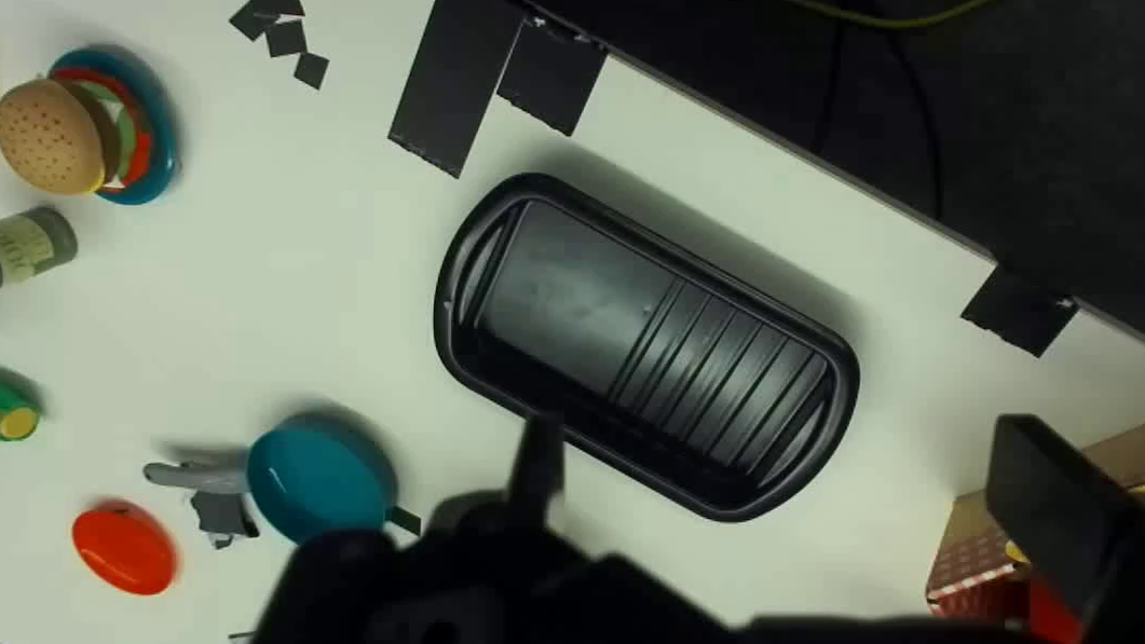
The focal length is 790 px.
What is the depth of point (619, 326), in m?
0.494
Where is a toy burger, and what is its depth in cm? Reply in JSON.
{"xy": [67, 132], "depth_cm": 46.0}
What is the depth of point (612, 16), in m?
1.185
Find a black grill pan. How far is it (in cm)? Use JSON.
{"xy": [642, 344], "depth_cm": 49.5}
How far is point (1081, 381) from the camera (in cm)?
44.4
